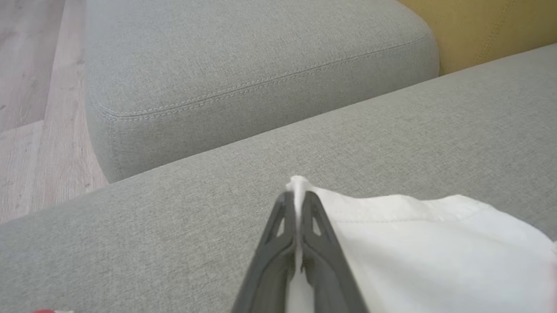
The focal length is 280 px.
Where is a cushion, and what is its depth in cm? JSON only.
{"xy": [240, 44], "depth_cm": 36.9}
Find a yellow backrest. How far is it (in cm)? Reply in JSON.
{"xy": [501, 5], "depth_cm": 41.0}
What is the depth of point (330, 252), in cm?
7.7
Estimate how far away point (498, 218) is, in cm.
16.5
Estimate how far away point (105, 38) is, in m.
0.403
